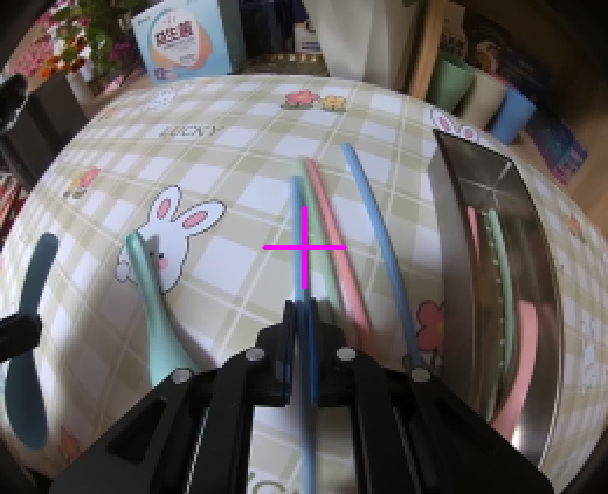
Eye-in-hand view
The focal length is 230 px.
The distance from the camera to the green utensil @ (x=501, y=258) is 13.4 cm.
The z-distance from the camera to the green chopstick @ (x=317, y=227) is 15.4 cm.
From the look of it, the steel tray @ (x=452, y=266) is 12.3 cm from the camera.
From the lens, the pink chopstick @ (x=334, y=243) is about 14.8 cm away.
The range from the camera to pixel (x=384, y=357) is 11.6 cm.
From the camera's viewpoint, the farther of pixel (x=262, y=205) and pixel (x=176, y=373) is pixel (x=262, y=205).
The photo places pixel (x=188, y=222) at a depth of 16.1 cm.
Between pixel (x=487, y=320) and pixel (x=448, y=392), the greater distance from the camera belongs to pixel (x=487, y=320).
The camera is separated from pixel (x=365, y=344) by 11.8 cm.
